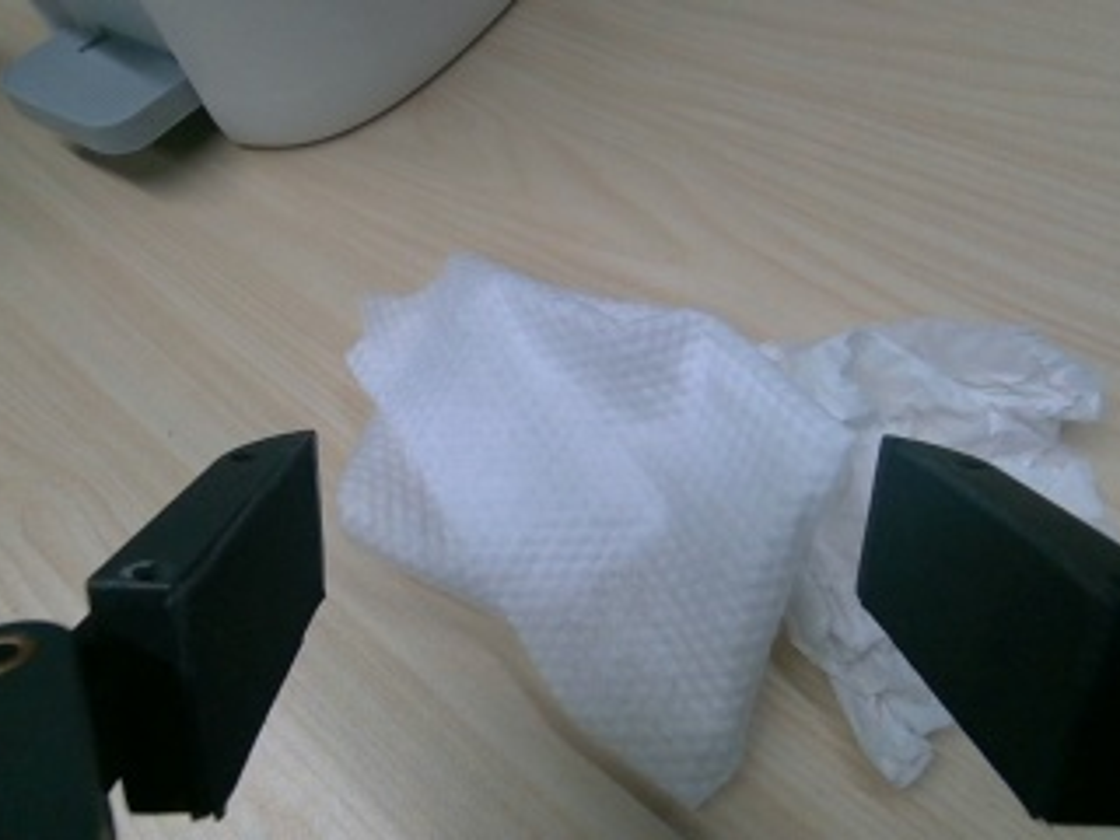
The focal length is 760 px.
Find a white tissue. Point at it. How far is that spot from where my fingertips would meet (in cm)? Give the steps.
Where the fingertips would meet: pixel (577, 464), depth ≈ 11.2 cm
White tissue: pixel (593, 474), depth ≈ 16.5 cm
Forward = object depth − fingertip depth = 16.5 − 11.2 = 5.3 cm
Right of the fingertips ≈ 0.8 cm
Down from the fingertips ≈ 0.5 cm
Straight-line distance = √(forward² + right² + down²) = √(5.3² + 0.8² + 0.5²) = 5.4 cm
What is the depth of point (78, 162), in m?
0.273
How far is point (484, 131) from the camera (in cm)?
25.5
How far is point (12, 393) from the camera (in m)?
0.219
